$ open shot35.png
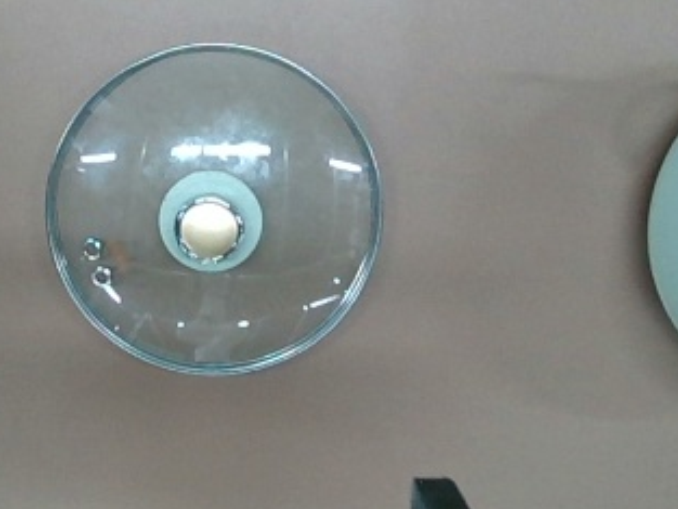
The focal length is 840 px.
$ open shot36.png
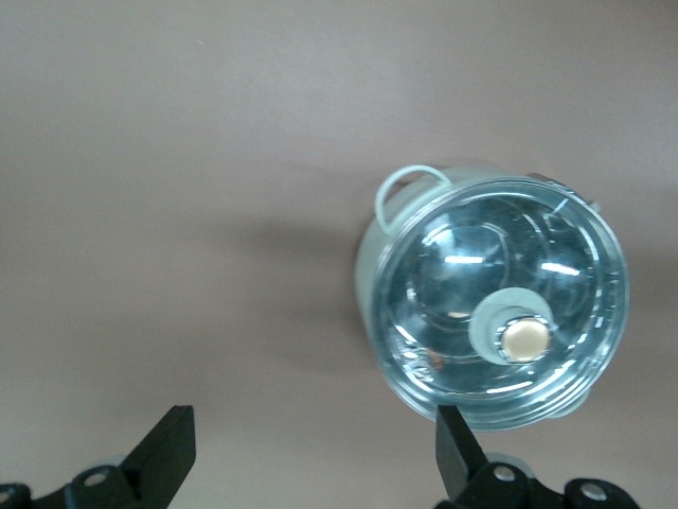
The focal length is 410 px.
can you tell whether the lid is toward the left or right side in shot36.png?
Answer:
right
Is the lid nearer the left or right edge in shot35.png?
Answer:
left
